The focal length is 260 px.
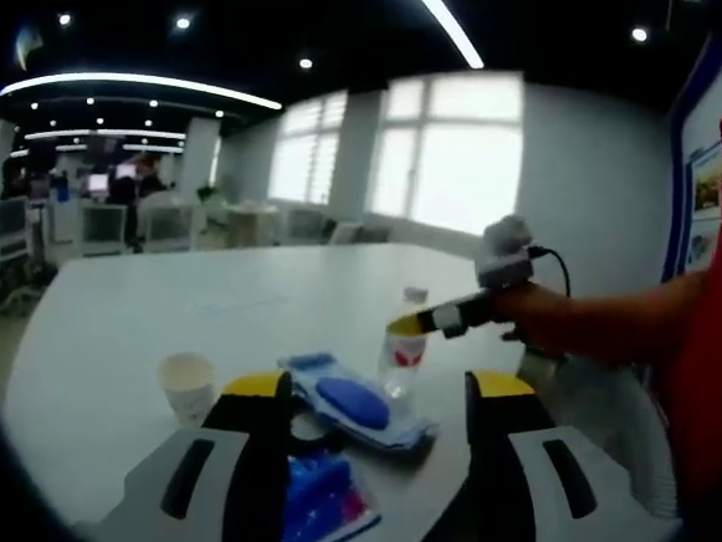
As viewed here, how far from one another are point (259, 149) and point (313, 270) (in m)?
4.859

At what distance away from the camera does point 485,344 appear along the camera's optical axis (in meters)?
0.568

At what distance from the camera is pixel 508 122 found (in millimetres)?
1952

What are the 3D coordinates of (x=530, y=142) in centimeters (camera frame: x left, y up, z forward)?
(-152.3, 116.5, 182.7)

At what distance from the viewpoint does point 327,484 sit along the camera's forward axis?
180 mm

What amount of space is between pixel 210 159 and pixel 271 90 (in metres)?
2.089

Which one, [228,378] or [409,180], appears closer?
[228,378]

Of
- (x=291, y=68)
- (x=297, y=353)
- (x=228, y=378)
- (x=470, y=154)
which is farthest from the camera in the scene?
(x=291, y=68)

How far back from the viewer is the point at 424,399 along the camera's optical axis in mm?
372

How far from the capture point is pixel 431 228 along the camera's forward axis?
2.642m

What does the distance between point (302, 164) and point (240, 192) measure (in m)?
2.187

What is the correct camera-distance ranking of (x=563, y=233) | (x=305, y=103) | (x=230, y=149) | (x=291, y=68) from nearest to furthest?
(x=563, y=233) → (x=291, y=68) → (x=305, y=103) → (x=230, y=149)

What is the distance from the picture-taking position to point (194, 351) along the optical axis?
382 mm

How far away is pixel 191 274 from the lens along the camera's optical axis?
2.412ft

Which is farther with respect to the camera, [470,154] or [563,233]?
[470,154]

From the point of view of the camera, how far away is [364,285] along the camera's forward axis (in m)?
0.920

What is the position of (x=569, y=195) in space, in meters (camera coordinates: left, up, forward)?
(-1.766, 0.629, 1.657)

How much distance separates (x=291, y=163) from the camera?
13.342 feet

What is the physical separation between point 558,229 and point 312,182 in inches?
128.86

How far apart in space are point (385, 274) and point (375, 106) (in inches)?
109.90

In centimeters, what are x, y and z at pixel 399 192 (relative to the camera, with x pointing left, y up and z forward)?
(-42.9, 88.8, 285.9)

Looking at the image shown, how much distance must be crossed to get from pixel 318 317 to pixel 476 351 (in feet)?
1.235

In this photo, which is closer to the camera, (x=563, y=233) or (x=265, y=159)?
(x=563, y=233)
